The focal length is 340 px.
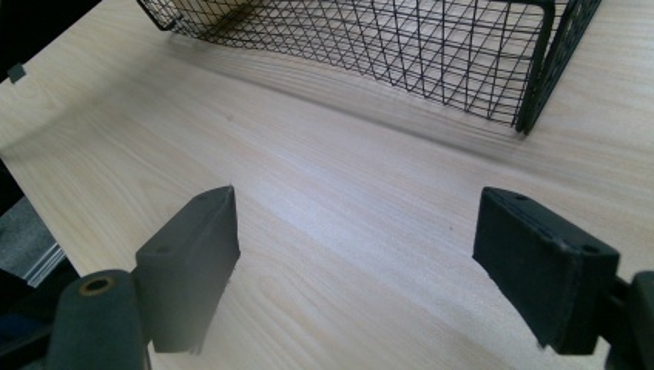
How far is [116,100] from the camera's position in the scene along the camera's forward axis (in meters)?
0.332

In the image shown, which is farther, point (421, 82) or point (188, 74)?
point (188, 74)

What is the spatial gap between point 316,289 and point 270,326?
1.17 inches

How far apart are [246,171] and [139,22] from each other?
1.043 ft

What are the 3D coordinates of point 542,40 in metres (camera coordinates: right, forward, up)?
(0.084, 0.130, 0.056)

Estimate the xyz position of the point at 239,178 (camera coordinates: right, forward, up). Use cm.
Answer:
(-5.9, 22.7, 0.4)

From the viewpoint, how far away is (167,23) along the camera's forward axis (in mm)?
368

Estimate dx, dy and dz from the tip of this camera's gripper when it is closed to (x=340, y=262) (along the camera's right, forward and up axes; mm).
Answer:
(-2, 63, -34)

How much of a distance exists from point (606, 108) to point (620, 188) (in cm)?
4.8

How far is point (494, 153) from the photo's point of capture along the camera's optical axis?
18.0 centimetres

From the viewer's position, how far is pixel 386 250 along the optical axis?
171 millimetres

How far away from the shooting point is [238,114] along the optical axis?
262 mm

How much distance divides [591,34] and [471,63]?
0.068 meters

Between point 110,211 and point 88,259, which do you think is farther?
point 110,211

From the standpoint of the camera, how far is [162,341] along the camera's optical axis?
0.232 ft

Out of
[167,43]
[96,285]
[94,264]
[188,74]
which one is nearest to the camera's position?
[96,285]

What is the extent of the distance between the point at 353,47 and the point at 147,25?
28.6 cm

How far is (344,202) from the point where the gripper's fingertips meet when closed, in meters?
0.081

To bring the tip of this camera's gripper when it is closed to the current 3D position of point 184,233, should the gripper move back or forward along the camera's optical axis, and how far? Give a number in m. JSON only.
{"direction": "back", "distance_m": 0.040}

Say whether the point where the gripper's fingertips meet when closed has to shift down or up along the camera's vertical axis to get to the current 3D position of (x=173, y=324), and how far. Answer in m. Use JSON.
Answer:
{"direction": "down", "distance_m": 0.022}

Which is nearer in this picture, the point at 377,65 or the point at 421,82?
the point at 421,82

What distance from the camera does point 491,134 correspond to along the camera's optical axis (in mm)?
186

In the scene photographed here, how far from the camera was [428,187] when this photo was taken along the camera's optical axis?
0.182 m

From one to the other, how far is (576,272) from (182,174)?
0.240m

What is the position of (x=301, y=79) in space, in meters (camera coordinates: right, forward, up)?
(-0.019, 0.259, 0.081)

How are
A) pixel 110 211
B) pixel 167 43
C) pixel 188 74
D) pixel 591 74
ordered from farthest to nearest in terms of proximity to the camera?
1. pixel 167 43
2. pixel 188 74
3. pixel 110 211
4. pixel 591 74

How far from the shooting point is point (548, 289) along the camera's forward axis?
0.236 ft
